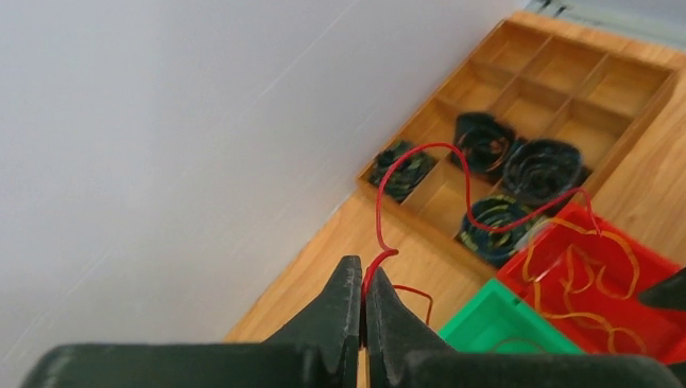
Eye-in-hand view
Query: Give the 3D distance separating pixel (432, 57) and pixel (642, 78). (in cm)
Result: 27.8
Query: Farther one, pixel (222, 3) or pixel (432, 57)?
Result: pixel (432, 57)
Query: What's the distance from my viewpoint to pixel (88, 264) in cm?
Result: 46.4
